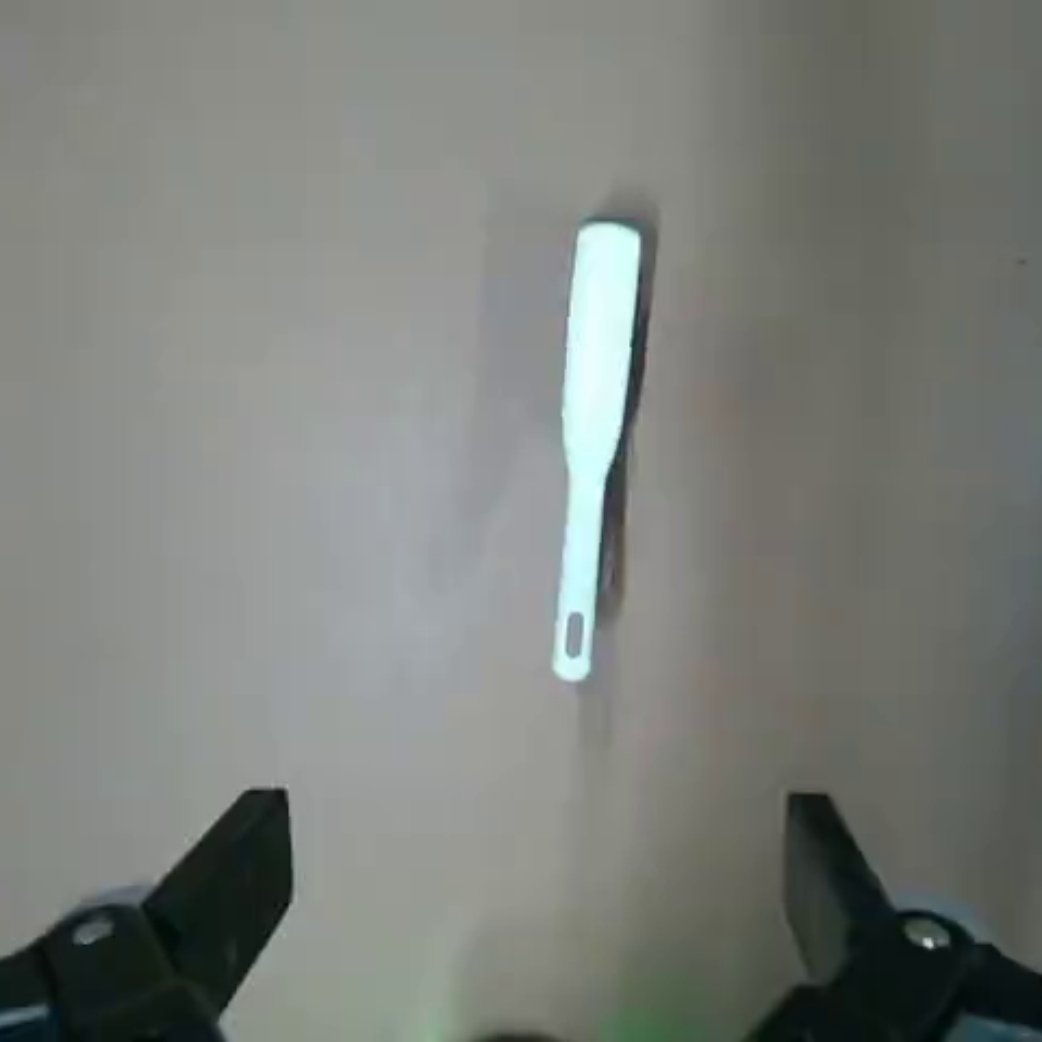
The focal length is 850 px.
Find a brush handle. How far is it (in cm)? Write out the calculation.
Position in the image: (576, 608)
Endpoints: (570, 680), (587, 479)
Apparent size = sqrt((587 - 570)^2 + (680 - 479)^2) = 202 px
Physical size ≈ 12.6 cm
Depth = focal length * physical size / apparent size = 850 * 12.6 / 202 = 53.0 cm
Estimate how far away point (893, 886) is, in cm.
64.3
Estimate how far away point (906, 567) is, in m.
0.590
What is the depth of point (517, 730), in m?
0.622
